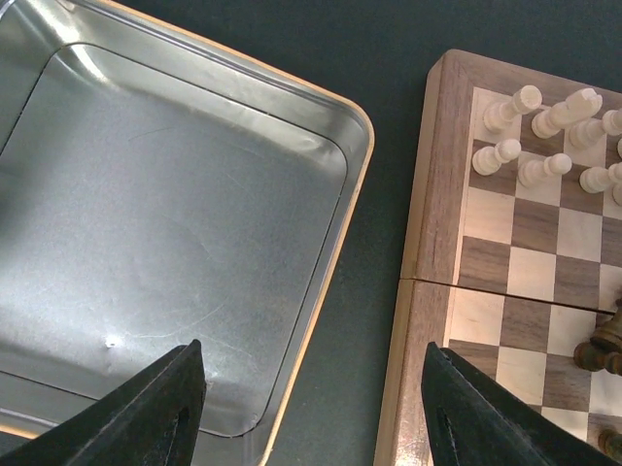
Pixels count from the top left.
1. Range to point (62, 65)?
21.1 centimeters
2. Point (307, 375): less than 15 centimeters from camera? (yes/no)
no
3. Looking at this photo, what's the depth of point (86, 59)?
21.3 centimeters
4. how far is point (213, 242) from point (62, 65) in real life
13.0 centimeters
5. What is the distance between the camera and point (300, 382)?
21.9 centimeters
